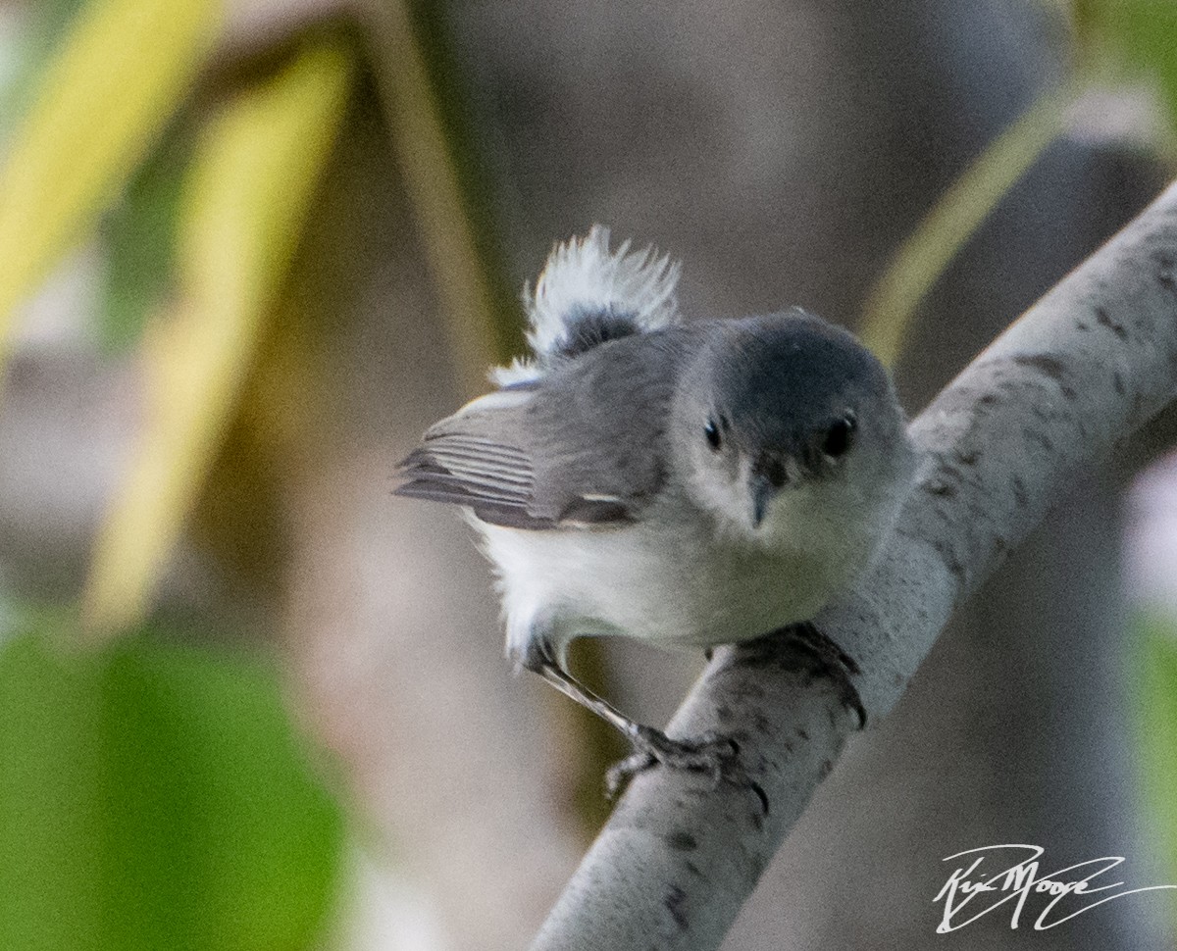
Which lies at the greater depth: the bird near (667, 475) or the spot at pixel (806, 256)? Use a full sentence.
Between the bird near (667, 475) and the spot at pixel (806, 256), the object deeper in the scene is the spot at pixel (806, 256).
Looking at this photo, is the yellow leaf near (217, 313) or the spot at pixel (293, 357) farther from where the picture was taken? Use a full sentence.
Of the yellow leaf near (217, 313) and the spot at pixel (293, 357), the more distant from the viewpoint is the spot at pixel (293, 357).
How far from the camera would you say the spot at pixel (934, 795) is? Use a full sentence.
The photo places the spot at pixel (934, 795) at a depth of 272 mm.
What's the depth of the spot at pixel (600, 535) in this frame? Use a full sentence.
The spot at pixel (600, 535) appears at a camera distance of 244 mm.
